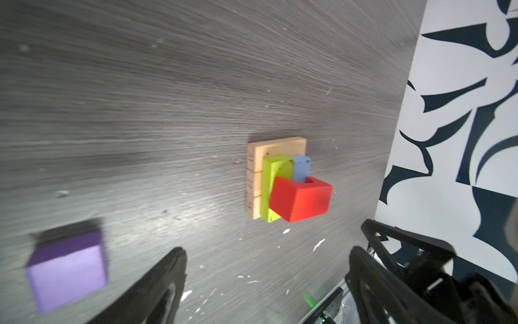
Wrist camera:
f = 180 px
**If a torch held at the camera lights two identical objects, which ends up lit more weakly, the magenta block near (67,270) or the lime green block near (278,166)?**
The lime green block.

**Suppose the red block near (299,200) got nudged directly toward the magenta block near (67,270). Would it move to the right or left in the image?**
Left.

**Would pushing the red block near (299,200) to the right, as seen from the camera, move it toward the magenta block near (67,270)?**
No.

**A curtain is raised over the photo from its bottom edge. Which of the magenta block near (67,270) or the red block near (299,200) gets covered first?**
The magenta block.

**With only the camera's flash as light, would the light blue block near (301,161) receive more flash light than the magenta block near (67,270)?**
No.

